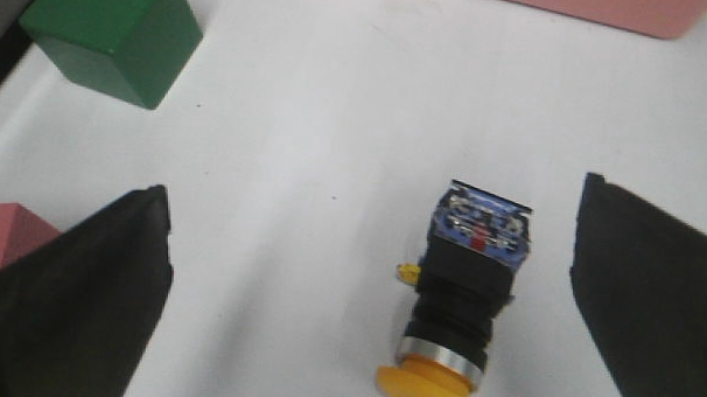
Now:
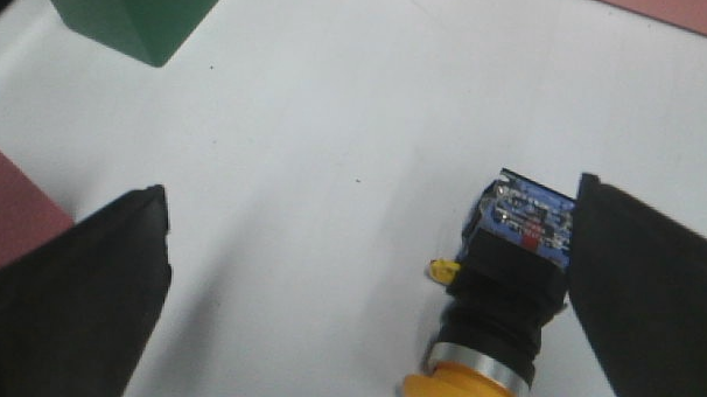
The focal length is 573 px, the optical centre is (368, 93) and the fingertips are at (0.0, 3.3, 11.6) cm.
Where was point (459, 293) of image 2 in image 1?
[422, 292]
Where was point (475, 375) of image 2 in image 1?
[434, 364]
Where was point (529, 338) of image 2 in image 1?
[480, 329]
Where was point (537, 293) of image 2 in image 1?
[486, 289]
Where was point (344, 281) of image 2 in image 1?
[326, 287]
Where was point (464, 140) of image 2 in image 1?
[426, 153]
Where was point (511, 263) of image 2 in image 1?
[462, 264]
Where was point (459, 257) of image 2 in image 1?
[420, 261]
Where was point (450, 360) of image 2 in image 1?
[414, 352]
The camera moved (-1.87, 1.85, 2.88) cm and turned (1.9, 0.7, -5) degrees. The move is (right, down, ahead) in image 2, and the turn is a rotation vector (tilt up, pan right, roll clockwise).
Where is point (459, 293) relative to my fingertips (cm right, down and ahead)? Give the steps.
Match in image 1: (422, 292)
Lens distortion: small
Corrected for the turn = (422, 292) rotated by (-1.9, -0.7, 5) degrees = (397, 317)
Disparity in x = 397 - 459 = -62 px
Pixels from centre = 397 - 368 = 29 px
Depth = (focal length · move right - pixels from centre · move ahead) / disparity = (573 · (-1.87) - 29 · 2.88) / (-62) = (-1071.51 - 83.52) / (-62) = -1155.03 / (-62) = 18.6 cm
Right of the camera = (x - centre x) · depth / focal length = (459 - 368) · 18.6 / 573 = 3.0 cm
Down from the camera = (y - centre y) · depth / focal length = (293 - 93) · 18.6 / 573 = 6.5 cm
Offset = (right, down, depth) - fingertips = (3.0, 6.5, 18.6) - (0.0, 3.3, 11.6) = (3.0, 3.2, 7.0) cm
If I closed now, would that point be between the fingertips? no
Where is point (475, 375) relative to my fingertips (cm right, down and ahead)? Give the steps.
Match in image 1: (434, 364)
Lens distortion: small
Corrected for the turn = (434, 364) rotated by (-1.9, -0.7, 5) degrees = (403, 392)
Disparity in x = 403 - 475 = -72 px
Pixels from centre = 403 - 368 = 35 px
Depth = (focal length · move right - pixels from centre · move ahead) / disparity = (573 · (-1.87) - 35 · 2.88) / (-72) = (-1071.51 - 100.8) / (-72) = -1172.31 / (-72) = 16.3 cm
Right of the camera = (x - centre x) · depth / focal length = (475 - 368) · 16.3 / 573 = 3.0 cm
Down from the camera = (y - centre y) · depth / focal length = (375 - 93) · 16.3 / 573 = 8.0 cm
Offset = (right, down, depth) - fingertips = (3.0, 8.0, 16.3) - (0.0, 3.3, 11.6) = (3.0, 4.7, 4.7) cm
If I closed now, would that point be between the fingertips? no
